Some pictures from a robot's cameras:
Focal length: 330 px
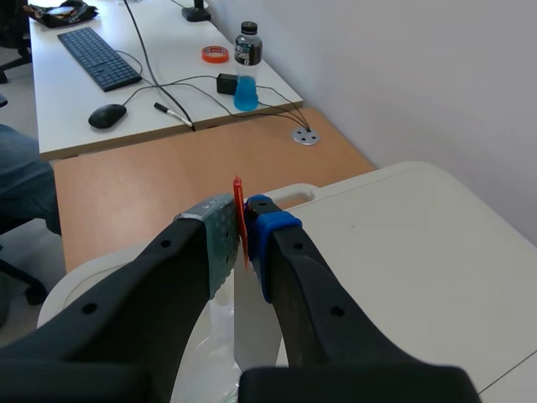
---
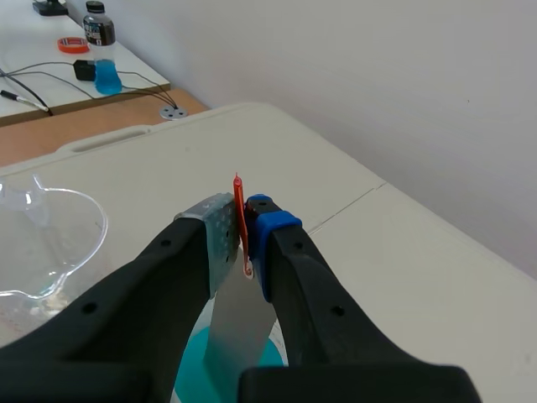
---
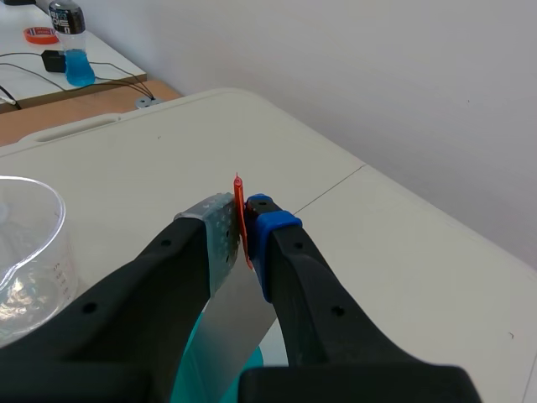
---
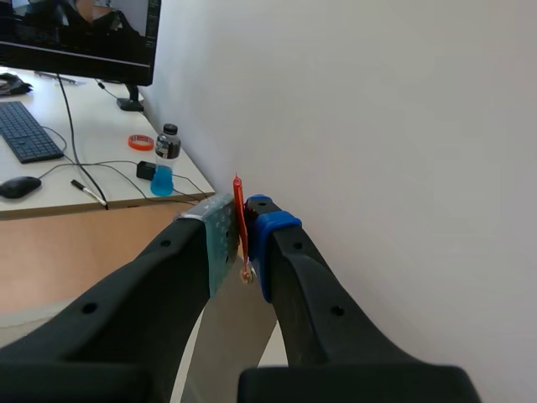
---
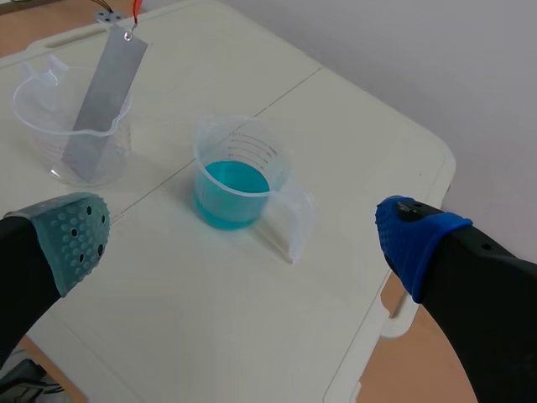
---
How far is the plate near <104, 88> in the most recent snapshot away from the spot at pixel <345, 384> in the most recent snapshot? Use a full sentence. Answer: Measured point to point, the plate near <104, 88> in the most recent snapshot and the spot at pixel <345, 384> in the most recent snapshot are 352 mm apart.
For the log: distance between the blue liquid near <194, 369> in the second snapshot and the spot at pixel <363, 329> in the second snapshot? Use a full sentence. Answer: Taking depth into account, the blue liquid near <194, 369> in the second snapshot and the spot at pixel <363, 329> in the second snapshot are 215 mm apart.
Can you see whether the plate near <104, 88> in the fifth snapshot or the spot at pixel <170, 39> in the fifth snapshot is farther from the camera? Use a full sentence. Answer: Between the plate near <104, 88> in the fifth snapshot and the spot at pixel <170, 39> in the fifth snapshot, the object deeper in the scene is the spot at pixel <170, 39> in the fifth snapshot.
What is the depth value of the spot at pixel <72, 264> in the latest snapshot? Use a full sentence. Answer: From where the picture was taken, the spot at pixel <72, 264> in the latest snapshot is about 94 mm away.
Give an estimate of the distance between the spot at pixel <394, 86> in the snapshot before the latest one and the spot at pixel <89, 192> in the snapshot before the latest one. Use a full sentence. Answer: The distance separating the spot at pixel <394, 86> in the snapshot before the latest one and the spot at pixel <89, 192> in the snapshot before the latest one is roughly 831 mm.
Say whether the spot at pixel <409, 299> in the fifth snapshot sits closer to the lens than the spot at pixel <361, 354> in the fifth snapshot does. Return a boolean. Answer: False
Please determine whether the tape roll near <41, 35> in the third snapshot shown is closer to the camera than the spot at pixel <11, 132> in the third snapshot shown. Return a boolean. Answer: False
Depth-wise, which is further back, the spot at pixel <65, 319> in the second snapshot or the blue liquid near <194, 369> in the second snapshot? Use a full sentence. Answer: For the spot at pixel <65, 319> in the second snapshot versus the blue liquid near <194, 369> in the second snapshot, the deeper object is the blue liquid near <194, 369> in the second snapshot.
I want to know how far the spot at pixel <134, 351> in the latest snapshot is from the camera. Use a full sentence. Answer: From where the picture was taken, the spot at pixel <134, 351> in the latest snapshot is about 265 mm away.
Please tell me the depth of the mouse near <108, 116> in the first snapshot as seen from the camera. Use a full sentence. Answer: The camera sees the mouse near <108, 116> in the first snapshot at a depth of 808 mm.
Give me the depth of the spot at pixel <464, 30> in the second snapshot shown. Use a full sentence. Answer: The camera is separated from the spot at pixel <464, 30> in the second snapshot shown by 442 mm.
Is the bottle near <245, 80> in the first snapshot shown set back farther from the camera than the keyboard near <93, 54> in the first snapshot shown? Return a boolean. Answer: False
